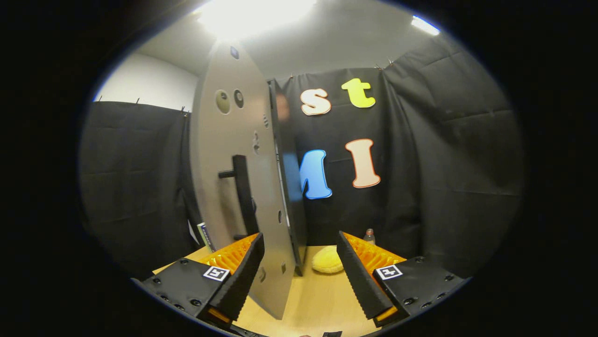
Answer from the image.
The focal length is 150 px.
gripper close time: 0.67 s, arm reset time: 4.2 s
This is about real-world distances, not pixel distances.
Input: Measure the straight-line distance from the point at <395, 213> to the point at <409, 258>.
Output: 39.3 centimetres
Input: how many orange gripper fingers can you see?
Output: two
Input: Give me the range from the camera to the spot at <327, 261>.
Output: 55.6 centimetres
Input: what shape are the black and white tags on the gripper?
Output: square
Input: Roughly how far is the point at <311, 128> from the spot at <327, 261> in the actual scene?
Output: 84.4 centimetres
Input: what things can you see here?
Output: there's a pale door with a dark handle, black curtains, colorful letters, a yellow lump on a table and a gripper.
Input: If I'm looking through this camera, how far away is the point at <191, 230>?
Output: 96.3 centimetres
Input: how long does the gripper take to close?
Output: the gripper takes 0.67 s to close.
